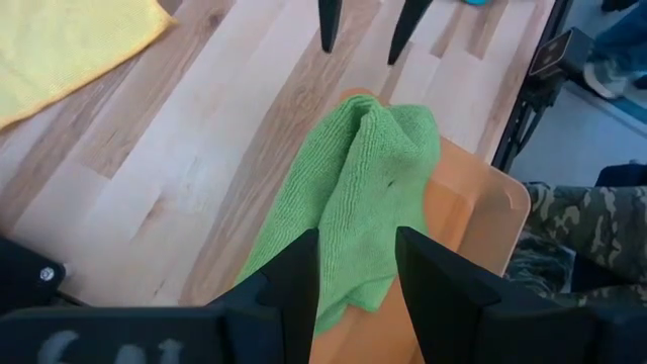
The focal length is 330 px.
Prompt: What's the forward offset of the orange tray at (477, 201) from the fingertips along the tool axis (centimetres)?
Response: 20.9 centimetres.

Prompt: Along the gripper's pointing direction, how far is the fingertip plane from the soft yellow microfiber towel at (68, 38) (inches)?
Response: 9.3 inches.

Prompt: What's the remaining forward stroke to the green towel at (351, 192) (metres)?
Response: 0.087 metres.

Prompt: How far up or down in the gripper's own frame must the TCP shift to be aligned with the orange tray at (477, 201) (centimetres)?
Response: Down by 7.3 centimetres.

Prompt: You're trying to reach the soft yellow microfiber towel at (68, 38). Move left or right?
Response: Left.

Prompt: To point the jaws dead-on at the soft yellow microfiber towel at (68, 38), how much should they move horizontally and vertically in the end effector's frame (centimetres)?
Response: Left by 25.4 centimetres, then up by 8.1 centimetres.

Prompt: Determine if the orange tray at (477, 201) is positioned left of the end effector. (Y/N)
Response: N.

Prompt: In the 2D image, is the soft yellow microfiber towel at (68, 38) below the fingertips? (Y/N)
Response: N.

